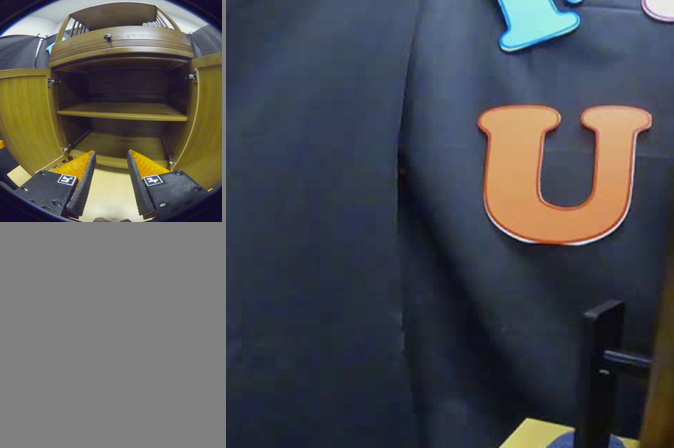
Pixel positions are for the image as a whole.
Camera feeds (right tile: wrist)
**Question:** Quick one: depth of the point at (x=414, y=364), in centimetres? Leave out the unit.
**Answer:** 84.0

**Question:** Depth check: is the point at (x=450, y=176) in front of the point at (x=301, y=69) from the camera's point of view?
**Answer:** no

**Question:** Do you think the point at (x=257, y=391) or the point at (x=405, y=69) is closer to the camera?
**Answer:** point at (x=257, y=391)

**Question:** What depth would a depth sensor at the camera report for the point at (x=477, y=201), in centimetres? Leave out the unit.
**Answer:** 80.0

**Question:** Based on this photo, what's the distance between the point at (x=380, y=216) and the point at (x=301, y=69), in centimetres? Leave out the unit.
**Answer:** 30.7

